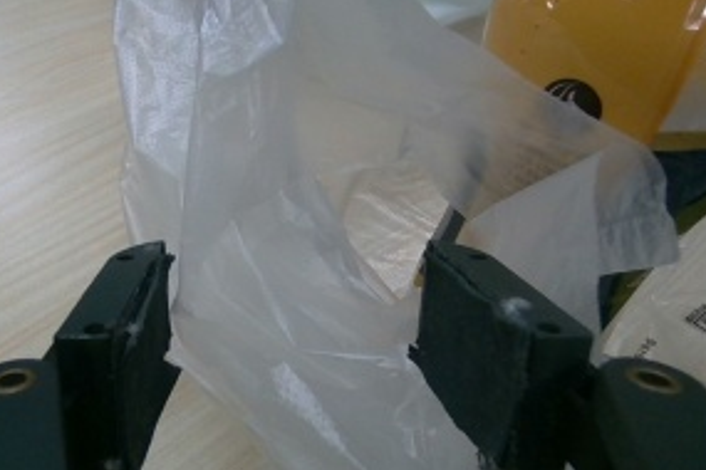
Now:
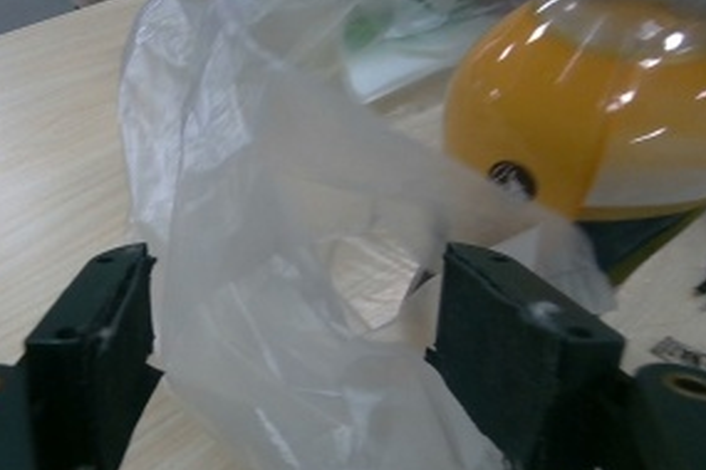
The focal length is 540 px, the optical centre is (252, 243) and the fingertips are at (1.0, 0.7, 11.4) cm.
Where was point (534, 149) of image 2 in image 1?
[600, 64]
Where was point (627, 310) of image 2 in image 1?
[665, 273]
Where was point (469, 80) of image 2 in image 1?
out of view
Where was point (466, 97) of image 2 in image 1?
[514, 12]
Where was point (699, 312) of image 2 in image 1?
out of view
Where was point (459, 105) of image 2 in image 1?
[505, 20]
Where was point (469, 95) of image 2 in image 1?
[516, 9]
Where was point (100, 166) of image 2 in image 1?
[97, 117]
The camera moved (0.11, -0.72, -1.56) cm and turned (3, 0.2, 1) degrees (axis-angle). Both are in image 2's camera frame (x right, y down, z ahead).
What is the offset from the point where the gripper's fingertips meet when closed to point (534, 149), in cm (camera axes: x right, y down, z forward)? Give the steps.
Match in image 1: (600, 64)
Lens distortion: small
Corrected for the turn = (600, 64) rotated by (-3, -0.2, -1) degrees = (589, 89)
Disparity in y = 89 − 149 = -60 px
Pixels from centre = 89 − 243 = -154 px
Depth = (focal length × move down − pixels from centre × move ahead) ÷ disparity = (540 × (-0.72) − (-154) × (-1.56)) ÷ (-60) = (-388.8 − 240.24) ÷ (-60) = -629.04 ÷ (-60) = 10.5 cm
Right of the camera = (x − centre x) × depth ÷ focal length = (534 − 252) × 10.5 ÷ 540 = 5.5 cm
Down from the camera = (y − centre y) × depth ÷ focal length = (149 − 243) × 10.5 ÷ 540 = -1.8 cm
Offset = (right, down, depth) − fingertips = (5.5, -1.8, 10.5) − (1.0, 0.7, 11.4) = (4.5, -2.5, -0.9) cm
If I closed now, would that point be between the fingertips? no
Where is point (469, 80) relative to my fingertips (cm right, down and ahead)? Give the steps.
Match in image 1: out of view, so can't triangulate
Estimated depth ≈ 12.0 cm
Right of the camera = (x − centre x) × depth ÷ focal length = (469 − 252) × 12.0 ÷ 540 = 4.8 cm
Down from the camera = (y − centre y) × depth ÷ focal length = (80 − 243) × 12.0 ÷ 540 = -3.6 cm
Offset = (right, down, depth) − fingertips = (4.8, -3.6, 12.0) − (1.0, 0.7, 11.4) = (3.8, -4.3, 0.6) cm
If I closed now, would that point be between the fingertips? no
